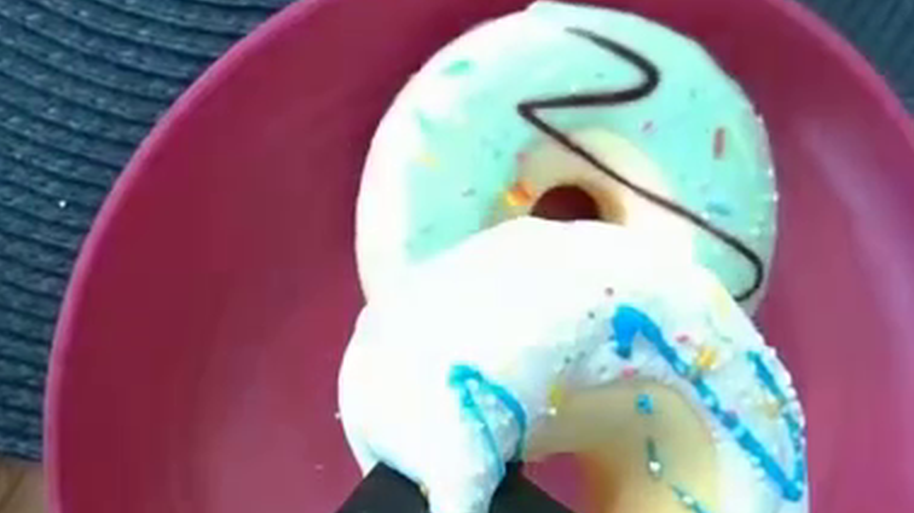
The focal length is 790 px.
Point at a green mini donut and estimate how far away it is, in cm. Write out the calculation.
Pixel: (571, 98)
Edge pixels: (373, 146), (770, 158)
Size in the image = sqrt((770 - 373)^2 + (158 - 146)^2) = 397 px
Actual size ≈ 7.6 cm
Distance from the camera = focal length * actual size / size in the image = 790 * 7.6 / 397 = 15.1 cm
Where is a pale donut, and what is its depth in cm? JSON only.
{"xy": [557, 342], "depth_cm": 9.9}
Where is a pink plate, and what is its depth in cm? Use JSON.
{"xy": [201, 468], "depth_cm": 17.1}
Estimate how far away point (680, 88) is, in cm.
14.4
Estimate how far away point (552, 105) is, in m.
0.141
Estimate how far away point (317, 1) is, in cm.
14.5
